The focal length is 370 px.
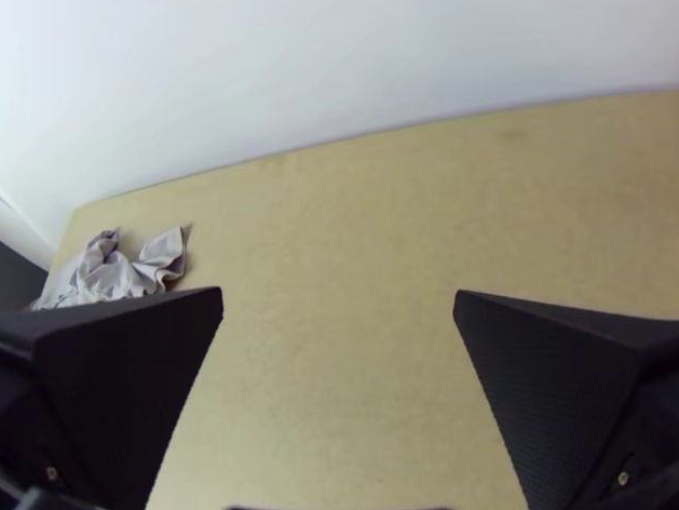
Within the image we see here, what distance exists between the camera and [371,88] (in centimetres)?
40.5

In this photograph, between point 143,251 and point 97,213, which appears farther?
point 97,213

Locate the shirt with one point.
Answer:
[116, 271]

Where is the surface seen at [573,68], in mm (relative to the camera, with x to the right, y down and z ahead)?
(275, -206, 327)

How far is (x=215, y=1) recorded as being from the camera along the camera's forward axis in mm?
308

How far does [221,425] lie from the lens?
336 mm

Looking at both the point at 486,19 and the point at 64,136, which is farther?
the point at 64,136

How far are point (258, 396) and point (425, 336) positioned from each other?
168 mm

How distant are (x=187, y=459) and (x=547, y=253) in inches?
16.08

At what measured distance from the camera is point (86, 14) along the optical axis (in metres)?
0.300

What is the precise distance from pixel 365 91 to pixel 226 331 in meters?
0.319

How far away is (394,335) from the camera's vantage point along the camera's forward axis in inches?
12.46

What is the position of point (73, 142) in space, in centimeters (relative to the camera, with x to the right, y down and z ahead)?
(-48.0, -18.5, 51.9)

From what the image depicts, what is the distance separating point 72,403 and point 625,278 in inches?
13.80

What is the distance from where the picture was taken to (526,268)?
294mm

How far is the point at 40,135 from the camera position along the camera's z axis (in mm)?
499

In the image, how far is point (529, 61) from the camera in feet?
1.097

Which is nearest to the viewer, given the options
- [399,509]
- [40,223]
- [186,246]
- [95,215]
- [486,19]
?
[399,509]
